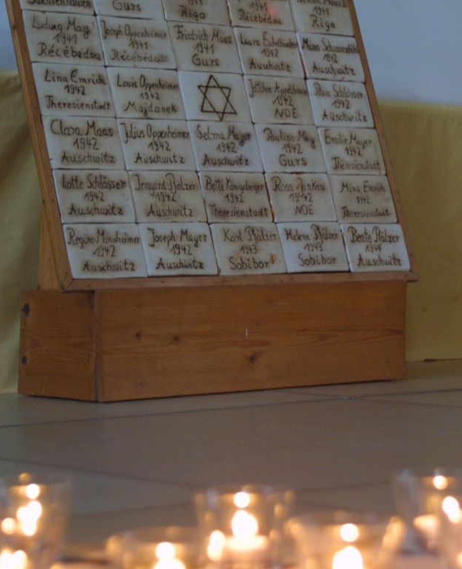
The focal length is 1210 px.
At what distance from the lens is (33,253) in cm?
267

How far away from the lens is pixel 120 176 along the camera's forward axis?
2.47 m

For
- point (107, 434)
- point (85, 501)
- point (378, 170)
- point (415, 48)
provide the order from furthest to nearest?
point (415, 48)
point (378, 170)
point (107, 434)
point (85, 501)

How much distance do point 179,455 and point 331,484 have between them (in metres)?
0.31

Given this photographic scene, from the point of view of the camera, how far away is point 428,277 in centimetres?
328

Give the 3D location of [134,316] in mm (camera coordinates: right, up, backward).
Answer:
(-187, -62, -2373)

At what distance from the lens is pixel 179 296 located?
7.95 ft

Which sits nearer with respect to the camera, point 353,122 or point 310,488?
point 310,488

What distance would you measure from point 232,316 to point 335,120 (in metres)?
0.59

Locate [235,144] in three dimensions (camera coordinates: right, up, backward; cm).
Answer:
(1, 30, -263)

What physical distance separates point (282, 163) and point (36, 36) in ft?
1.96

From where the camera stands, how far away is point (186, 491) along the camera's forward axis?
1.43 m

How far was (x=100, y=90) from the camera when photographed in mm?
2508

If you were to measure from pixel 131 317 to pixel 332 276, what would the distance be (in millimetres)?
497

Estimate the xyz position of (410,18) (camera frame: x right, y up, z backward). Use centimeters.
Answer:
(53, 79, -358)

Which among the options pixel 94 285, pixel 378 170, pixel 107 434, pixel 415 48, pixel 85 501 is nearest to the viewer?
pixel 85 501

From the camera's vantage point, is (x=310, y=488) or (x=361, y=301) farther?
(x=361, y=301)

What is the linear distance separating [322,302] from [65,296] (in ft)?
1.84

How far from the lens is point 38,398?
2479 mm

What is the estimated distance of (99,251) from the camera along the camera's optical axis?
2377 mm

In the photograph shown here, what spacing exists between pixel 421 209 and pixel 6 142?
3.91 feet

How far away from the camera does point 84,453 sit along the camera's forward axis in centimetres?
174

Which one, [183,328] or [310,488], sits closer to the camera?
[310,488]
